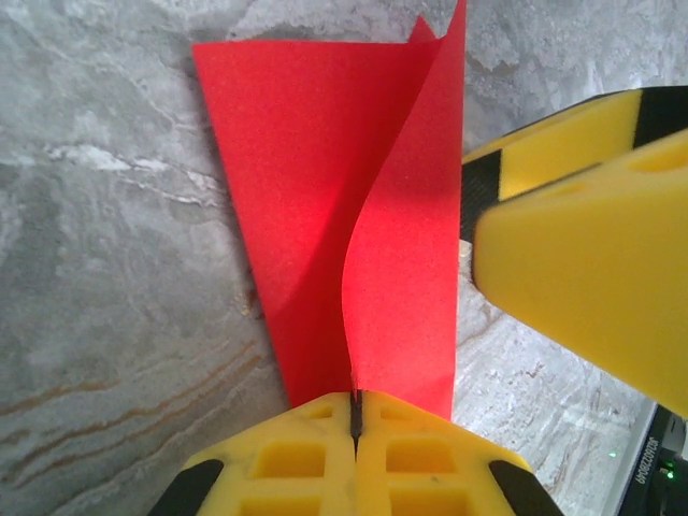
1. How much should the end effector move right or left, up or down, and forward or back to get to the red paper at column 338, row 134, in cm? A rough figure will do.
left by 0, up by 6, forward by 3
